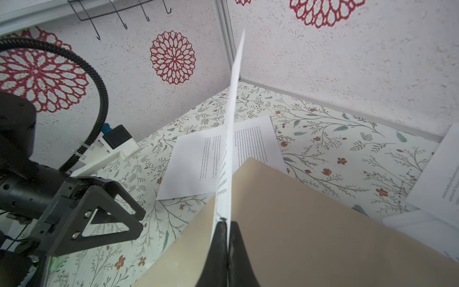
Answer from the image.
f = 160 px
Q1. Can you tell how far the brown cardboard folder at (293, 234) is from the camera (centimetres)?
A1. ~25.0 cm

